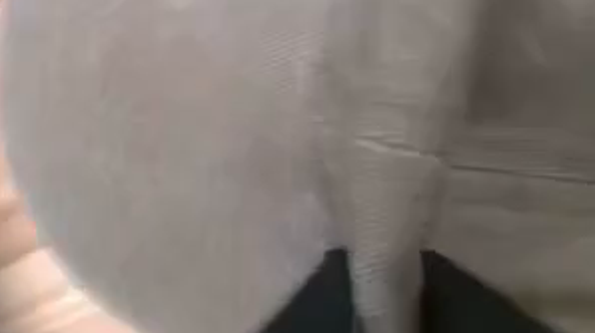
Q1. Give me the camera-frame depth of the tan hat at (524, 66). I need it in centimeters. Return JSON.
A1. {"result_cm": 11.2}

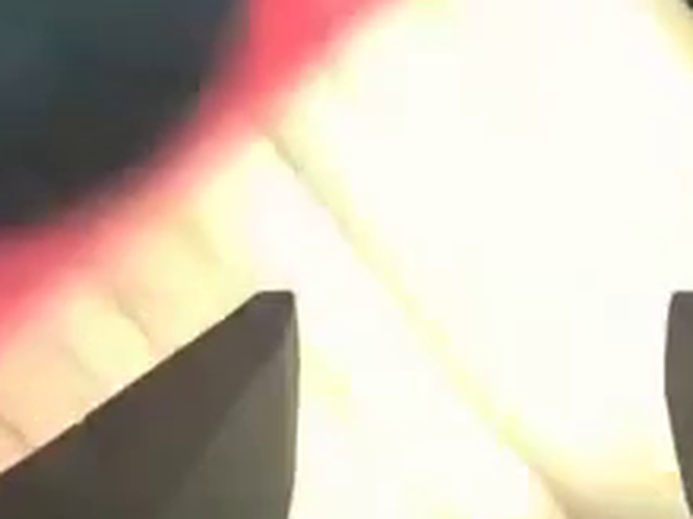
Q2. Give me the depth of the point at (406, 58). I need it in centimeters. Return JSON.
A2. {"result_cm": 28.0}

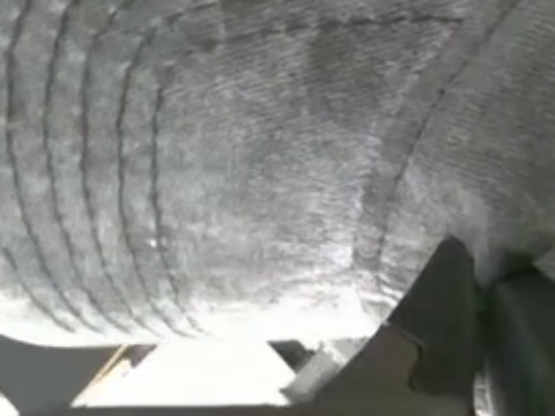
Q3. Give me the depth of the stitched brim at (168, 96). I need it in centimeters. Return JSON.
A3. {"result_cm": 11.1}

